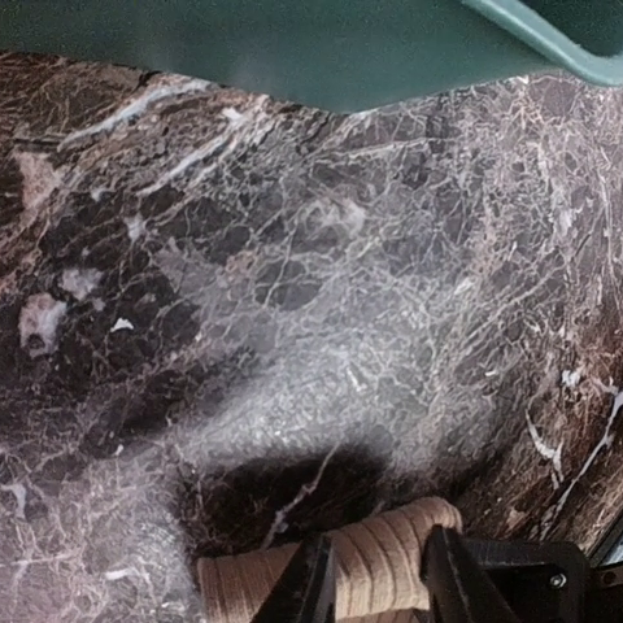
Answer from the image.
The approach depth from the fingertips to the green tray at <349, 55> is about 27 millimeters.
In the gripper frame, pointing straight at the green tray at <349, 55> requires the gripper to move up.
